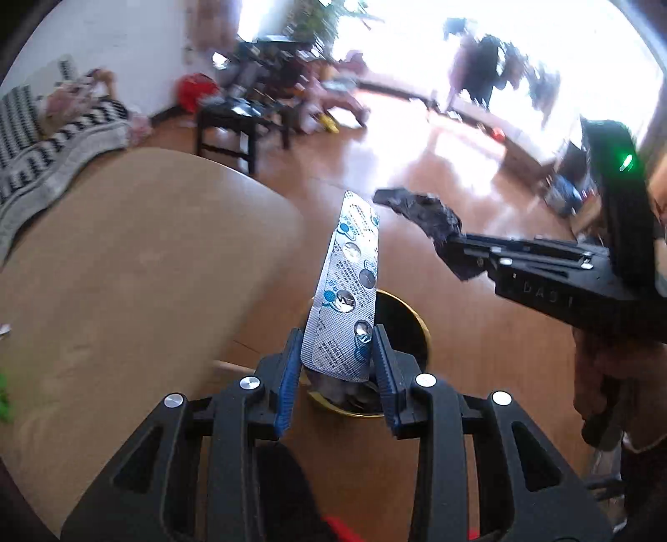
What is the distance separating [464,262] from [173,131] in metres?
1.993

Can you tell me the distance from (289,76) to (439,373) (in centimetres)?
168.8

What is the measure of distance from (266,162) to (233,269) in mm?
1113

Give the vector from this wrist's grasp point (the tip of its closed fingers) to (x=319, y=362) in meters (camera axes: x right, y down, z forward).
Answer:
(-0.006, 0.005, -0.025)

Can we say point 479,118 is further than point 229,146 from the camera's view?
Yes

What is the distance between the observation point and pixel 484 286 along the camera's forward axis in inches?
35.39

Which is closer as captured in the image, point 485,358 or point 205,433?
point 205,433

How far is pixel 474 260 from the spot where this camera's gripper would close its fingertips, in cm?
10.5

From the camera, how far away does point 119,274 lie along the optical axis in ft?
0.706

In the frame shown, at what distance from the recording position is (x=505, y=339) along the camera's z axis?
761mm

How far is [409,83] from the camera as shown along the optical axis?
2.409 m

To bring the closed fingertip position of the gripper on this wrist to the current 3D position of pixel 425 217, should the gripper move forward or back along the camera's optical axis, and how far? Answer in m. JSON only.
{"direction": "forward", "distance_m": 0.055}

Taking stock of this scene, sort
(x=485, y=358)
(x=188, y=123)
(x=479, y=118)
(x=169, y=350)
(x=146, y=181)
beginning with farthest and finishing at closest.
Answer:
1. (x=479, y=118)
2. (x=188, y=123)
3. (x=485, y=358)
4. (x=146, y=181)
5. (x=169, y=350)

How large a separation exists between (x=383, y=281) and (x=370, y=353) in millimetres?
738

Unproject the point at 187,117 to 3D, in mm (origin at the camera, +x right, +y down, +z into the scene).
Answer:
(-1192, -1237, 1548)

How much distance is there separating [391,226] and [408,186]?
366 mm

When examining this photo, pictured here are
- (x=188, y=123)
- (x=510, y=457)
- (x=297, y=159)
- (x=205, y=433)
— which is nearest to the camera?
(x=510, y=457)

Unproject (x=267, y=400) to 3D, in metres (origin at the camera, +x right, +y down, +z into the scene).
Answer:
(-0.022, 0.042, 0.073)

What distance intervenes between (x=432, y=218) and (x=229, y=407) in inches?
6.91

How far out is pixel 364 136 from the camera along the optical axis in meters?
1.570

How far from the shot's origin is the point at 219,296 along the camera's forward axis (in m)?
0.225

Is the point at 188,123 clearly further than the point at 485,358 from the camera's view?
Yes

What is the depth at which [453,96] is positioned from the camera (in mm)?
1902

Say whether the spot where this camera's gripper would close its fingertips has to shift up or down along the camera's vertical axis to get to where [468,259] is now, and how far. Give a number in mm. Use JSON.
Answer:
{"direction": "up", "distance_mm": 42}

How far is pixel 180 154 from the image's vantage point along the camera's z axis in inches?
14.64

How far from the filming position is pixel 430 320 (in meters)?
0.771

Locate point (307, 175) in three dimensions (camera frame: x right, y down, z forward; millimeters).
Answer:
(-130, -446, 1150)
